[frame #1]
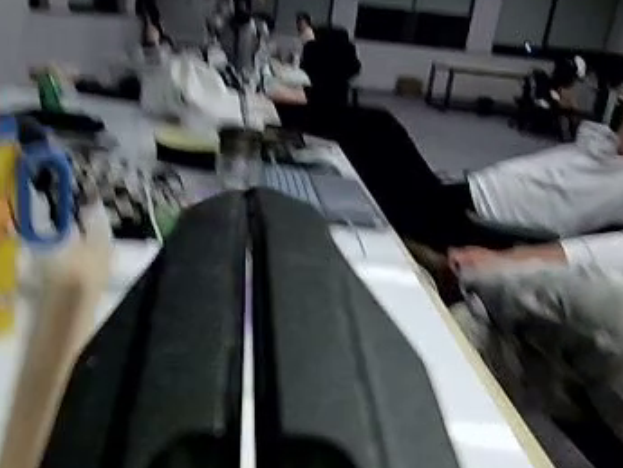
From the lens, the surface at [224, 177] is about 94.6 cm away.
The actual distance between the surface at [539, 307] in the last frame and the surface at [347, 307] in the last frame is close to 87.8 cm.
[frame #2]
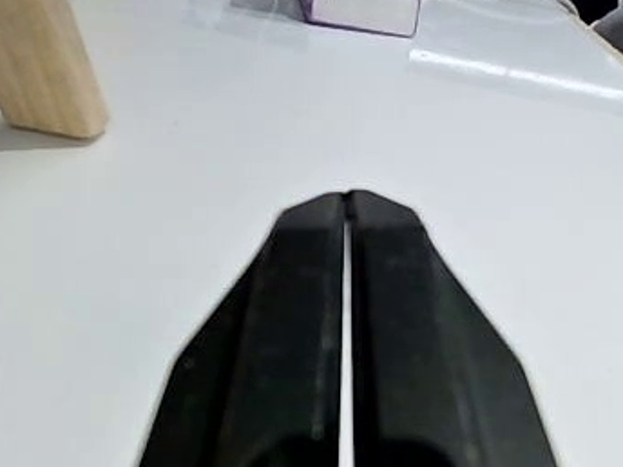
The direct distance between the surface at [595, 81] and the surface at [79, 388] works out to 44.8 cm.
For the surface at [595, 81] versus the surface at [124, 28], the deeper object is the surface at [595, 81].
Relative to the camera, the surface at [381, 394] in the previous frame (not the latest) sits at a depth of 6.3 cm.
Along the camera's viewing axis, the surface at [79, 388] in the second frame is 13.7 cm out.
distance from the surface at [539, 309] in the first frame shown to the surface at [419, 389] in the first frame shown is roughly 87.8 cm
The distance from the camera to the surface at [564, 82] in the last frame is 41.8 cm.
